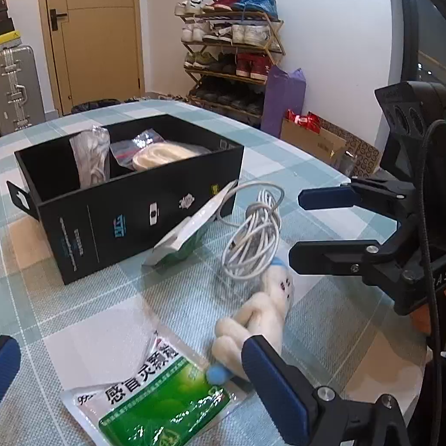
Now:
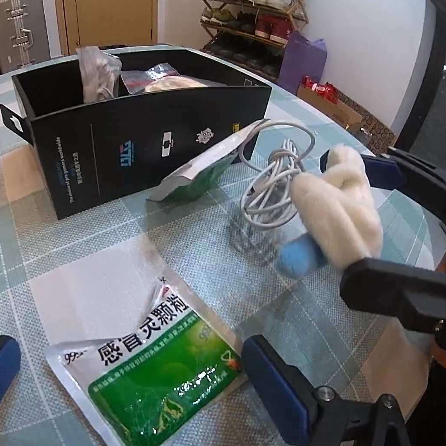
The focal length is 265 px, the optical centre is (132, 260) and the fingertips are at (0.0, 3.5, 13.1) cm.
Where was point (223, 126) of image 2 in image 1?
[202, 192]
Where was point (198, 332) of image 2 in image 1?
[187, 373]
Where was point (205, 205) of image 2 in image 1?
[191, 263]
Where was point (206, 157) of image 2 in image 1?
[188, 227]
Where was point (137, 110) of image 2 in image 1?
[125, 189]
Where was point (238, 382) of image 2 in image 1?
[226, 410]
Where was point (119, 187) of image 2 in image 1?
[115, 254]
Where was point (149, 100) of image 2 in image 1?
[135, 179]
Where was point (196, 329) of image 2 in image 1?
[185, 371]
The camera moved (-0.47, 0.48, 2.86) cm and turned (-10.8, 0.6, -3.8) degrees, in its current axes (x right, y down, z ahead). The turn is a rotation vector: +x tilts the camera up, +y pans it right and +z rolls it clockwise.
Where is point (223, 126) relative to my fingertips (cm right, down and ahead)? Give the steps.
In image 1: (202, 192)
Lens distortion: too large to triangulate
Estimated depth ≈ 16.6 cm
Right of the camera ≈ 6.6 cm
Down from the camera ≈ -9.7 cm
From the fingertips = (right, down, depth) − fingertips = (6.6, -9.7, 16.6) − (0.0, 3.5, 13.1) = (6.6, -13.2, 3.5) cm
Between the fingers? no
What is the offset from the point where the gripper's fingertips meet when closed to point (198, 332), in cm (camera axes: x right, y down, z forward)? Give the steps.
In image 1: (187, 373)
Lens distortion: noticeable, but triangulation still works here
With the camera's turn undone = (187, 373) rotated by (10.8, -0.6, 3.8) degrees = (175, 321)
Shift in x = 175 − 198 = -23 px
Pixels from centre = 175 − 132 = 43 px
Depth = (focal length × move right − pixels from centre × move ahead) / shift = (265 × (-0.47) − 43 × 2.86) / (-23) = (-124.55 − 122.98) / (-23) = -247.53 / (-23) = 10.8 cm
Right of the camera ≈ 2.8 cm
Down from the camera ≈ 3.1 cm
From the fingertips = (right, down, depth) − fingertips = (2.8, 3.1, 10.8) − (0.0, 3.5, 13.1) = (2.8, -0.4, -2.3) cm
Between the fingers? maybe
